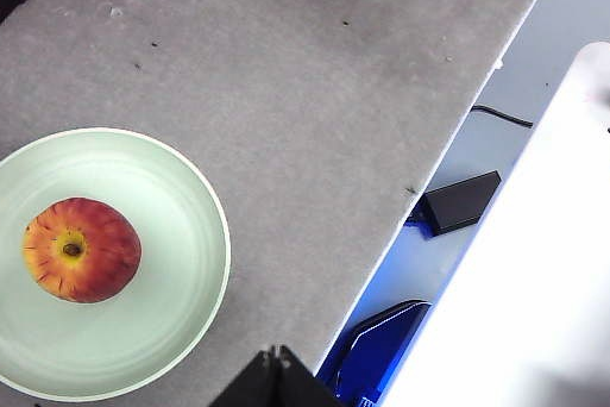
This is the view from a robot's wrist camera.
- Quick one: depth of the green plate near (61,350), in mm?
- 390 mm
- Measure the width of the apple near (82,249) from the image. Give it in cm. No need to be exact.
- 7 cm
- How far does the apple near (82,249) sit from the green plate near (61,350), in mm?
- 85 mm
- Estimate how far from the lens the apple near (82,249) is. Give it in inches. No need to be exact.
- 14 in
